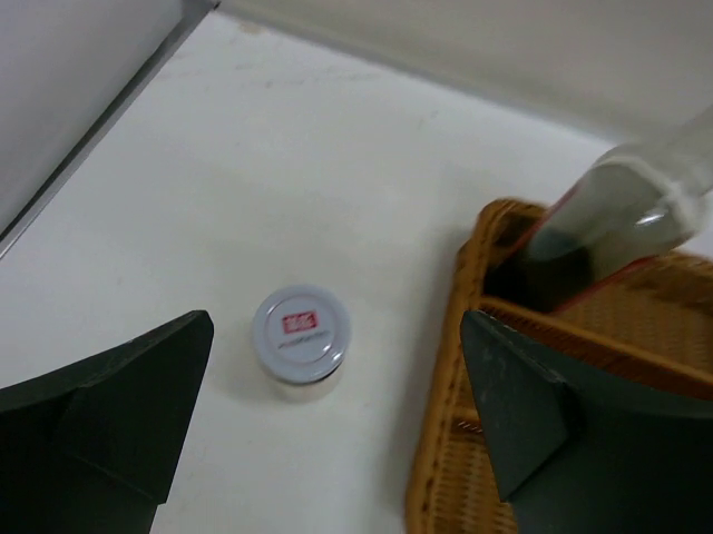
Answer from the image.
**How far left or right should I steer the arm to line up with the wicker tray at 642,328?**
26.9 cm to the right

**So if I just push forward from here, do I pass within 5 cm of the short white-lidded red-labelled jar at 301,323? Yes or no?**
No

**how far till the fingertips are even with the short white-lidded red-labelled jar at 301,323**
~6.6 cm

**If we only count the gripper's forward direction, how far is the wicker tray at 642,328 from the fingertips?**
~12.5 cm

